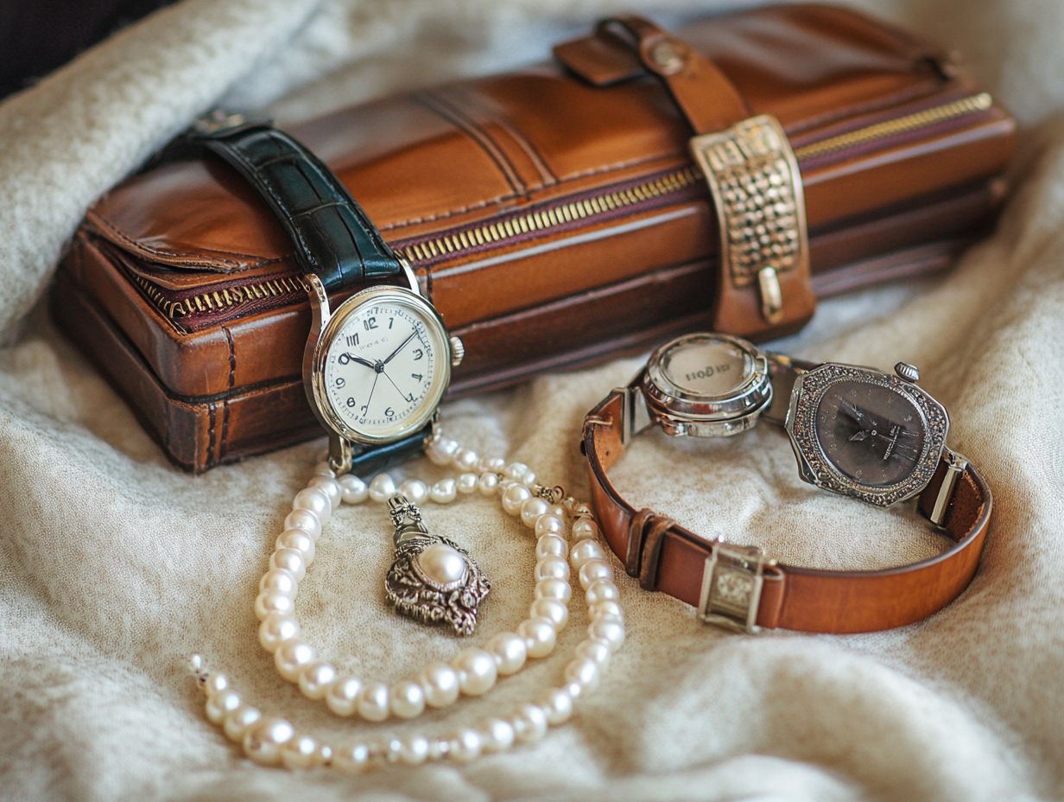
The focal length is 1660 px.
Distance (the white watch dial seen at (x=385, y=367), the silver watch case seen at (x=822, y=462)):
10.5 cm.
depth order point (x=296, y=91) vs the silver pearl pendant seen at (x=431, y=573) - farther:
Point (x=296, y=91).
the white watch dial seen at (x=385, y=367) depth (from camera):
38.8 cm.
